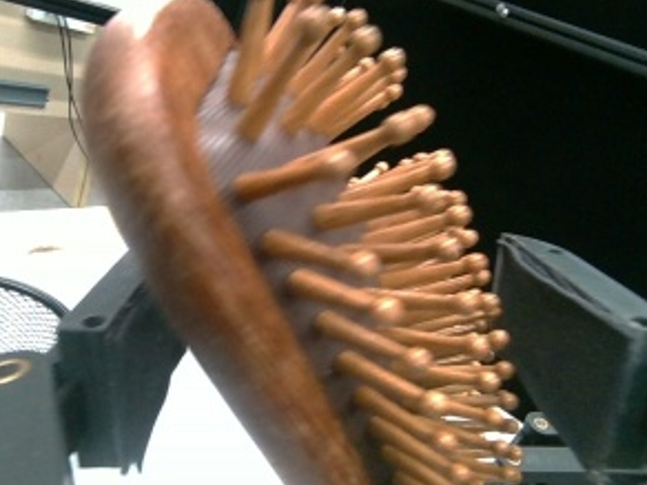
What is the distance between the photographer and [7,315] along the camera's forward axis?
19.8cm

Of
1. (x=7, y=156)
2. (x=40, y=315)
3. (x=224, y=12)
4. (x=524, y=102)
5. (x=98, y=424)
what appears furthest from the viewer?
(x=7, y=156)

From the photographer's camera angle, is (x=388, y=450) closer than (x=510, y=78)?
Yes

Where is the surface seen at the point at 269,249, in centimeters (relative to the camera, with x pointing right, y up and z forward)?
(-0.9, -0.1, 7.8)

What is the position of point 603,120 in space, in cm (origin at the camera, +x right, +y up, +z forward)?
(56.0, 24.5, 100.1)

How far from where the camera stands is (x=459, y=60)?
1156 mm

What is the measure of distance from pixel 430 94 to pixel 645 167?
0.484 metres

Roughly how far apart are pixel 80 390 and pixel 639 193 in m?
1.140

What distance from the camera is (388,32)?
1.257 metres

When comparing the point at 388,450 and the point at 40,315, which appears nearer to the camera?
the point at 388,450

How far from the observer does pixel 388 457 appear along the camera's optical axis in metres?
0.083

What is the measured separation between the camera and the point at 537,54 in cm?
105.1

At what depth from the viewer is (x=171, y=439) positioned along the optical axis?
284mm

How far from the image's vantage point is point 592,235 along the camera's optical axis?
41.13 inches

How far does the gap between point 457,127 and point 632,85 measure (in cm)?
35.0

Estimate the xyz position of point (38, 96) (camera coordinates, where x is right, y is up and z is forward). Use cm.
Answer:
(-81.1, 41.7, 130.4)

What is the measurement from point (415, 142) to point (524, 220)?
1.072ft

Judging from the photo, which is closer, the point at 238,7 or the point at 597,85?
the point at 597,85

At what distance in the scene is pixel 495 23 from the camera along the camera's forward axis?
3.496 feet

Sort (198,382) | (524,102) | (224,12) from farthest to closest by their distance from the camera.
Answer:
(224,12), (524,102), (198,382)

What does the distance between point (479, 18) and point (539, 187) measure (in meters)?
0.406

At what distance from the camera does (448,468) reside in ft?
0.284

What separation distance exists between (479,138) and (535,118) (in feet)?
0.408
